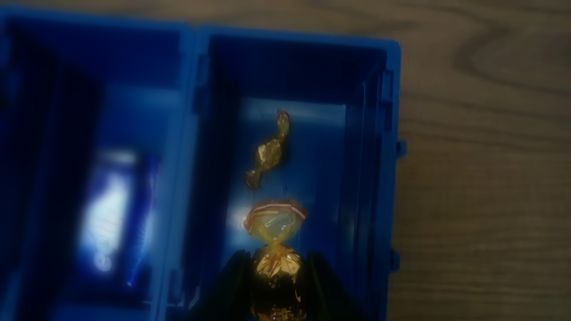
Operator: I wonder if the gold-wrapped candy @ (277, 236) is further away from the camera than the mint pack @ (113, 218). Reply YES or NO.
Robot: NO
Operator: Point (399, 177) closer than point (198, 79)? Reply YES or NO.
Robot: NO
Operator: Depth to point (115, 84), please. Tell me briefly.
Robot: The estimated depth of point (115, 84) from the camera is 0.212 metres.
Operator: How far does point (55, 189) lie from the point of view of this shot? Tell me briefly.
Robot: Along the camera's viewing axis, point (55, 189) is 0.176 metres out.
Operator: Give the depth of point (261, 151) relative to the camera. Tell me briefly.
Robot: Relative to the camera, point (261, 151) sits at a depth of 0.202 metres.
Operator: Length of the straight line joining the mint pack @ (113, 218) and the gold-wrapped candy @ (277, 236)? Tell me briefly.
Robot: The real-world distance between the mint pack @ (113, 218) and the gold-wrapped candy @ (277, 236) is approximately 0.133 metres.
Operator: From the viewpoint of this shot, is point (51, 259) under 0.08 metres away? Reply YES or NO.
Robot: NO
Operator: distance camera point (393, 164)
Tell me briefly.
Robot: The distance from the camera to point (393, 164) is 0.132 metres.
